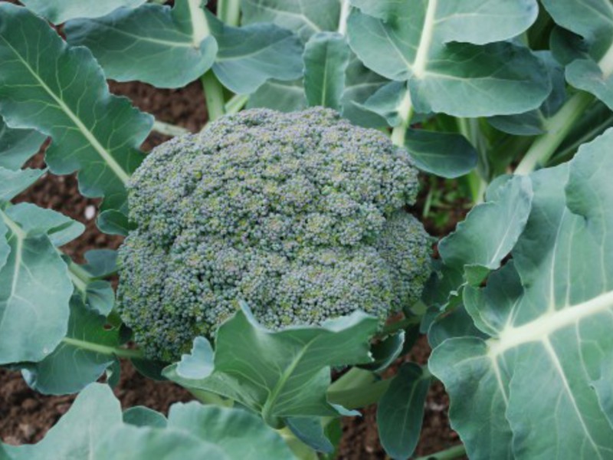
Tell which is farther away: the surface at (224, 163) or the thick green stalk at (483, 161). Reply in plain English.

The thick green stalk at (483, 161) is farther.

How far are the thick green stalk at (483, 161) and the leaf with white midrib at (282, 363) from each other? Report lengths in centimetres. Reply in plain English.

Close to 29.7 cm.

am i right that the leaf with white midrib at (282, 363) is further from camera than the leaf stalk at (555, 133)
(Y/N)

N

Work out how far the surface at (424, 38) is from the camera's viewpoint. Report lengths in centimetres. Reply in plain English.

Looks like 78.7 cm.

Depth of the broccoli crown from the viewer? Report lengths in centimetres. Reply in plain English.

Looks like 72.9 cm.

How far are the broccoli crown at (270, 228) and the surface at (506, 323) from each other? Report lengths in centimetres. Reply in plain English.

Estimated: 13.9 cm.

